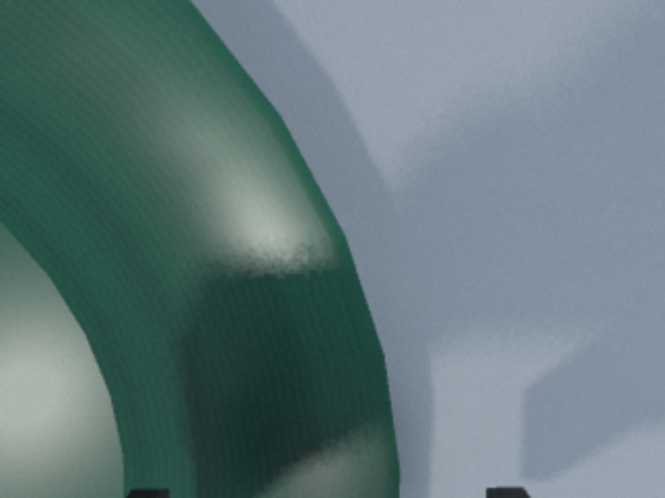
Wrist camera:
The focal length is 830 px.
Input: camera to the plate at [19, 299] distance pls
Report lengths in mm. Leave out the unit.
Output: 163
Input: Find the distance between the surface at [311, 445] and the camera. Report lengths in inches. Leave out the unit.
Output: 6.1
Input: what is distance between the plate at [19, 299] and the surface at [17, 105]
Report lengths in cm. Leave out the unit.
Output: 3.8
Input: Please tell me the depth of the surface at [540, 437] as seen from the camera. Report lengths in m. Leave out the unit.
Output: 0.172
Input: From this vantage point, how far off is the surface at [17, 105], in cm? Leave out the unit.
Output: 15.2
